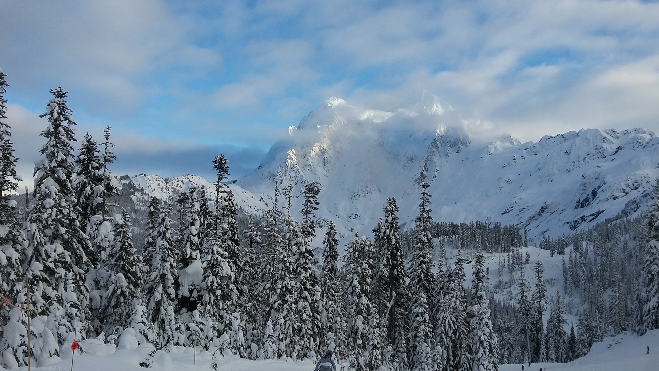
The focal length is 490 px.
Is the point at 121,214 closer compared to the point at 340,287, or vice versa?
the point at 121,214

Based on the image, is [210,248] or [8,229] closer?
[8,229]

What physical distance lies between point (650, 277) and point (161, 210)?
54.6 meters

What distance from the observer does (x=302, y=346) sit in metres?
39.9

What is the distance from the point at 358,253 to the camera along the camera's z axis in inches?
1733

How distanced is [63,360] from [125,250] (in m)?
13.4

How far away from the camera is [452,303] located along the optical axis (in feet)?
151

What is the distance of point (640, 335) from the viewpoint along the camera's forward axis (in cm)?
5920

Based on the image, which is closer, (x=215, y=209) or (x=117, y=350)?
(x=117, y=350)

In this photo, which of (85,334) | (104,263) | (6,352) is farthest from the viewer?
(104,263)

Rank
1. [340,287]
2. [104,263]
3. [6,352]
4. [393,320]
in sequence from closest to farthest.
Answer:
[6,352] → [104,263] → [393,320] → [340,287]

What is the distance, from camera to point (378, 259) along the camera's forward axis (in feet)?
143

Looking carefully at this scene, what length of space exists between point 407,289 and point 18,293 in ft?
98.6

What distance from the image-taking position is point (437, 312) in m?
47.7

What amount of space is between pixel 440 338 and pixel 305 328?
1409 centimetres

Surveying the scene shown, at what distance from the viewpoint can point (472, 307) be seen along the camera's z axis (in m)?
49.1

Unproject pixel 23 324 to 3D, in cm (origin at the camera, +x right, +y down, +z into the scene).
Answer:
(-1326, 602, 2139)

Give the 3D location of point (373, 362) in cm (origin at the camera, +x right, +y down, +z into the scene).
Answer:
(365, 1453, 4052)

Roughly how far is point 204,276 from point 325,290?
1383cm

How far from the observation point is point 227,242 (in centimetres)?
3819

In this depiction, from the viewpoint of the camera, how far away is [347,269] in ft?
144

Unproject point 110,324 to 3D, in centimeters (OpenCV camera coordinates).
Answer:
(-1525, 966, 3431)

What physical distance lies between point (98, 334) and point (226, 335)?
10738 millimetres
